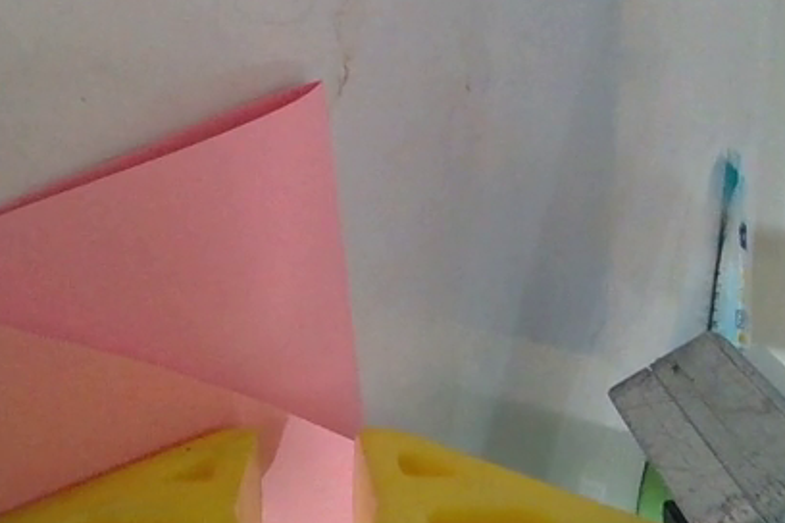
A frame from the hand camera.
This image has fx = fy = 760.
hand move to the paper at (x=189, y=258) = left by 1.4cm, up by 2.4cm and forward by 1.0cm
